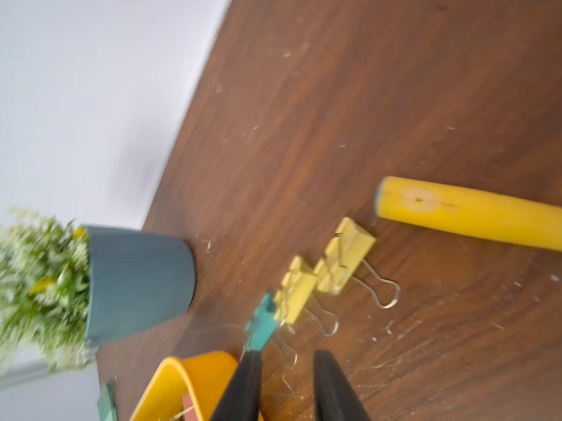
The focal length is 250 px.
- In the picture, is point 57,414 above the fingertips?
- No.
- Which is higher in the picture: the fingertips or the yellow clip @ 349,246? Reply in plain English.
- The yellow clip @ 349,246 is higher in the picture.
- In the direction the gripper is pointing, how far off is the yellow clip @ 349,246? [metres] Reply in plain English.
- About 0.094m.
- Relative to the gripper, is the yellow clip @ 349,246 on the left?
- no
